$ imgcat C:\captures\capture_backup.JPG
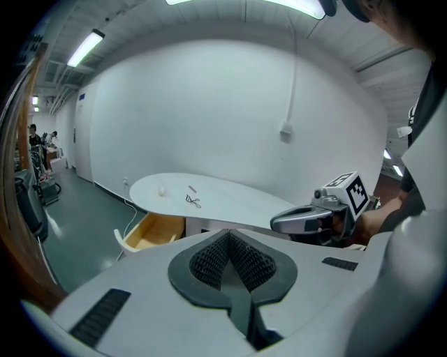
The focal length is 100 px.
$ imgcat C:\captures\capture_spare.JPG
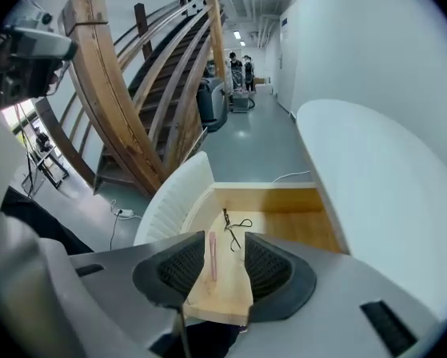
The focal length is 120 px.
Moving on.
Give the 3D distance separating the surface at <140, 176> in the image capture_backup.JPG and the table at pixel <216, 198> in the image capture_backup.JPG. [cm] 106.8
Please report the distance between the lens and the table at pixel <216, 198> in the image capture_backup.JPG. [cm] 62.9
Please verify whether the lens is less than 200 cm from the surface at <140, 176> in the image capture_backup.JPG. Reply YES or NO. YES
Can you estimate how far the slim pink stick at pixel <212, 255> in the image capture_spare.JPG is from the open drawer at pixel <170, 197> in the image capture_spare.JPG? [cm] 17.0
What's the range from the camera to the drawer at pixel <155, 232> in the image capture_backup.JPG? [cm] 53.2
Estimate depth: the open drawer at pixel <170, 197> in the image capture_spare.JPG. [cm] 16.3
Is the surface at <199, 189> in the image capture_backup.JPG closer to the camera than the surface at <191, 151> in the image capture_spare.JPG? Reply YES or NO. YES
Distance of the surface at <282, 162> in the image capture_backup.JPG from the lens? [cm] 88.9
